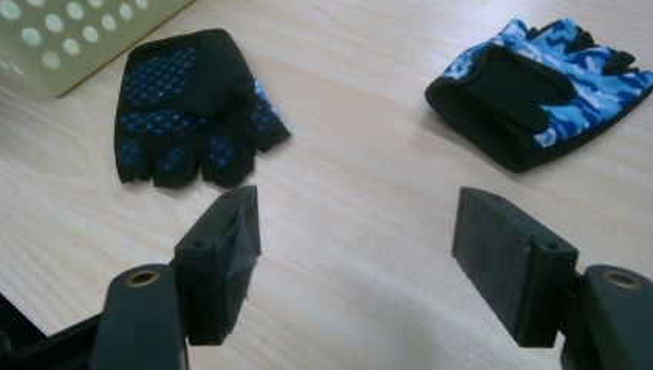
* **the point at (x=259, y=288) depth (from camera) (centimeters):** 14.2
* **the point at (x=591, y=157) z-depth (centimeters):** 17.2
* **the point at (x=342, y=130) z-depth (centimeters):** 19.0
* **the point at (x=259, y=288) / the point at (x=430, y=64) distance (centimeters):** 17.4
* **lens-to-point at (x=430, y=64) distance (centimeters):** 21.9
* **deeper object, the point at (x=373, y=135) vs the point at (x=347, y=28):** point at (x=347, y=28)
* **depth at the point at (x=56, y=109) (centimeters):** 21.4
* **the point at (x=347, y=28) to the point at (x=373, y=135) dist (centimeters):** 10.6
